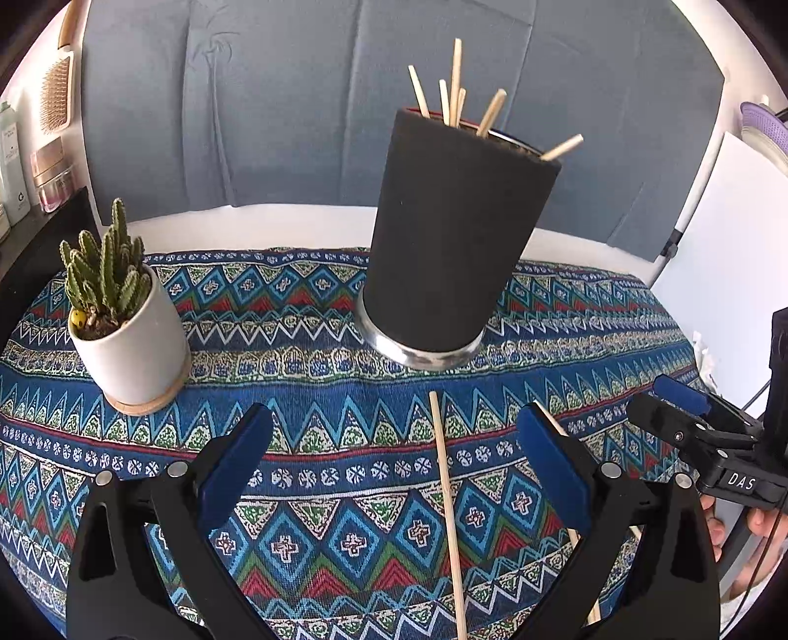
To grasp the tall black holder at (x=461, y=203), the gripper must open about 9.4 cm.
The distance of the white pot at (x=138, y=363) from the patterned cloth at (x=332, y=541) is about 14.5 cm.
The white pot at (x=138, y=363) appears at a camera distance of 12.4 cm.
